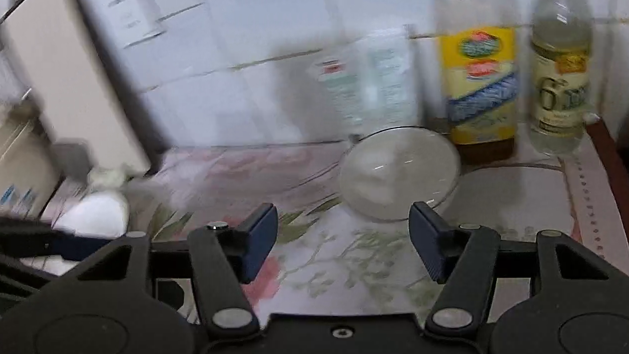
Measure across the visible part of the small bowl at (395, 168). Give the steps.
True span ~ 12.1 cm
Edge pixels: (339, 182), (460, 165)
Span in the image = sqrt((460 - 339)**2 + (182 - 165)**2) = 122 px
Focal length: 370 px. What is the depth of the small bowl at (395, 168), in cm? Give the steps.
Distance = focal length * true span / span in the image = 370 * 12.1 / 122 = 36.7 cm
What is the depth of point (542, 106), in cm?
35.3
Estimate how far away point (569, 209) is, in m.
0.324
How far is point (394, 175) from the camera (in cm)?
39.7
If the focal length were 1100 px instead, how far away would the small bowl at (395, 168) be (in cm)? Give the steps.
Distance = focal length * true span / span in the image = 1100 * 12.1 / 122 = 109.1 cm
